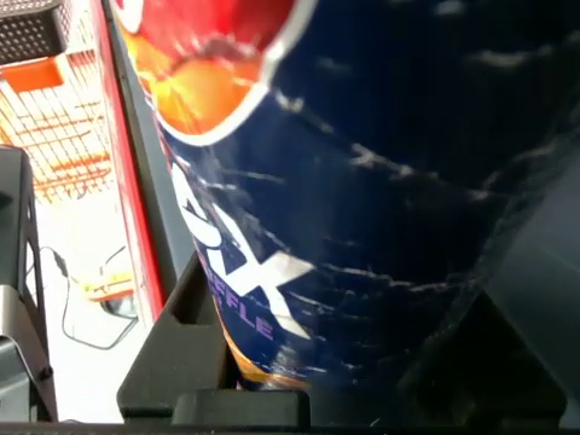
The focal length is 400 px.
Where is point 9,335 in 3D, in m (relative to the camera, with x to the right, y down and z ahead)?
(-0.218, 0.092, 0.308)

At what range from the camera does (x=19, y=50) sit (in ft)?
1.86

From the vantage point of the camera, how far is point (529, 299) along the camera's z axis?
196mm

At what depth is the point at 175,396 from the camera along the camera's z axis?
6.9 cm

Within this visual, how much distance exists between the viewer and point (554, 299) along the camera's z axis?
0.20 metres

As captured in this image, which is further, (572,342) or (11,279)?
(11,279)

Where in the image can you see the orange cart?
(27,133)

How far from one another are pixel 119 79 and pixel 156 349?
0.34 metres

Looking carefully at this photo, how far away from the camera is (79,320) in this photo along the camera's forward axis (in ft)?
4.00

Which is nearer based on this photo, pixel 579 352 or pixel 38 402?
pixel 579 352

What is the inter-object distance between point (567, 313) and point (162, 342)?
7.77 inches

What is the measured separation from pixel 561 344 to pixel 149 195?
0.24 meters

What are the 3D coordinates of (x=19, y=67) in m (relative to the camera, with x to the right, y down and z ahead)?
(-0.402, -0.225, 0.590)

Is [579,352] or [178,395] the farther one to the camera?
[579,352]

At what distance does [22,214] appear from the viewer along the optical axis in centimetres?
39.4

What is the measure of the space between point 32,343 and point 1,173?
19.7cm

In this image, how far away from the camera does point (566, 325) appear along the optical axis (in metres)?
0.19

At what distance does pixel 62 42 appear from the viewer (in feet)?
1.88
